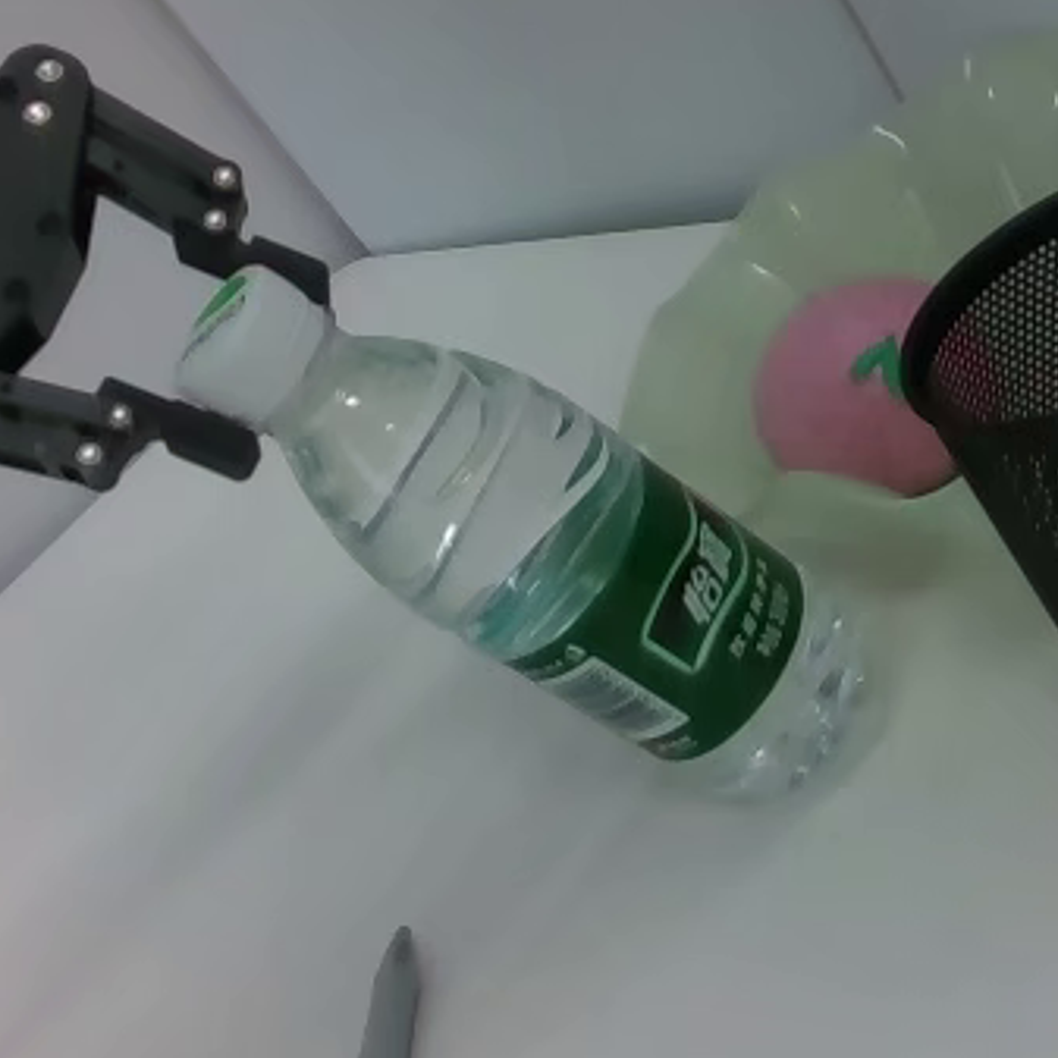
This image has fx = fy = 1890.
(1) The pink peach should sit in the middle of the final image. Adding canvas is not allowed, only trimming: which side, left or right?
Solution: Left.
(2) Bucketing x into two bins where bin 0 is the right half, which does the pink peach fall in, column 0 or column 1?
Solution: Column 0.
